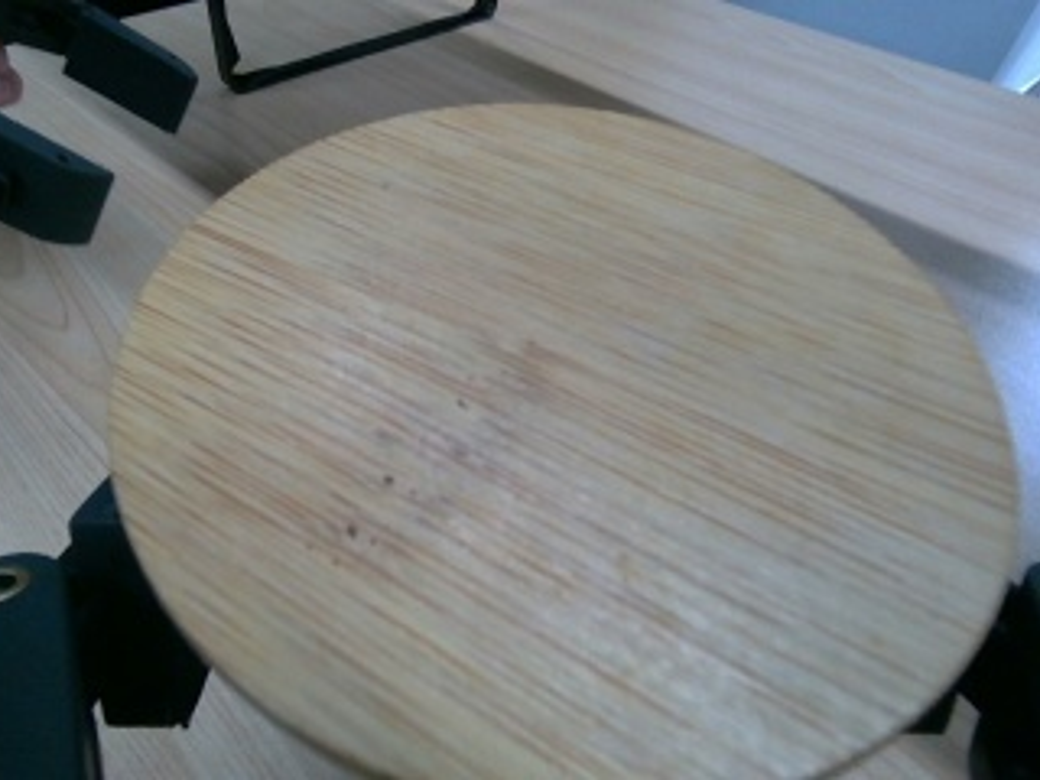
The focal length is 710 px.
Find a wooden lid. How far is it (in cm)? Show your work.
Position in the image: (563, 472)
Edge pixels: (112, 443), (1005, 443)
Span in the image = 1005 - 112 = 893 px
Physical span: about 8.2 cm
Depth = focal length * physical span / span in the image = 710 * 8.2 / 893 = 6.5 cm
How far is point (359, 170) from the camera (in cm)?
8.8
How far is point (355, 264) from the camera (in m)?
0.078
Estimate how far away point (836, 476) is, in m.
0.062
